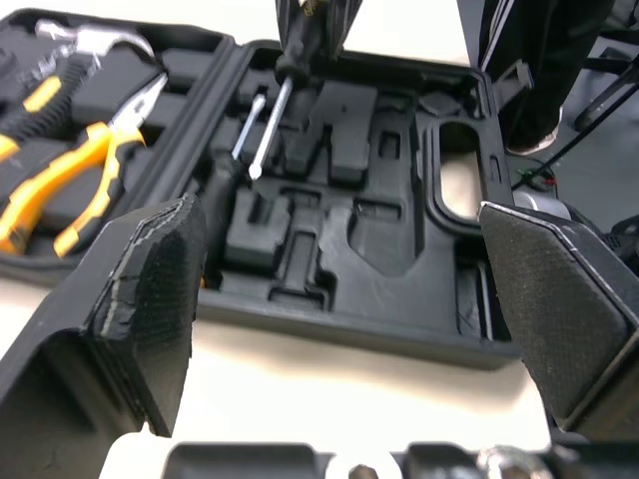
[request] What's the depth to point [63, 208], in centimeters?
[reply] 21
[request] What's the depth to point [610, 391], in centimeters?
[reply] 6
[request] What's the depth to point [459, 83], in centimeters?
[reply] 30
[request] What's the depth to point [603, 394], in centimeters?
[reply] 6
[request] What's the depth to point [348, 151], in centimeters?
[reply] 25
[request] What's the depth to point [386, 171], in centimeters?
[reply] 25
